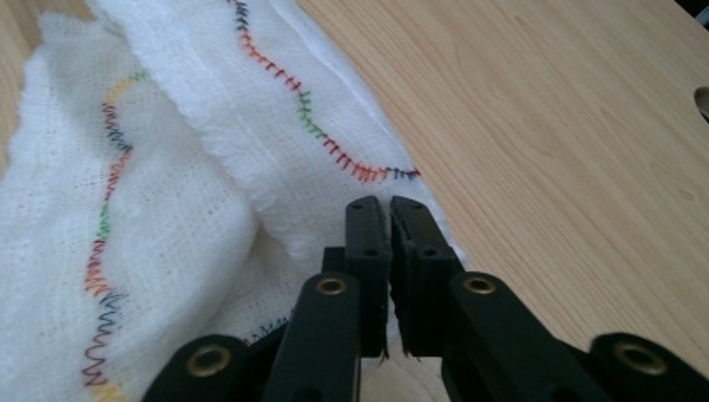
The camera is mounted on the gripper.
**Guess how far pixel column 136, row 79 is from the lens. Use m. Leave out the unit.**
0.130

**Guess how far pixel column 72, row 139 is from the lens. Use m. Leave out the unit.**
0.117

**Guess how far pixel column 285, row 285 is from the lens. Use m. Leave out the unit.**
0.097

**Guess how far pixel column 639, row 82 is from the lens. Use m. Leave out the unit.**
0.231

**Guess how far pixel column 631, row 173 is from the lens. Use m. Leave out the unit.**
0.189

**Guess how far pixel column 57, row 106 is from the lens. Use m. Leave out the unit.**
0.119

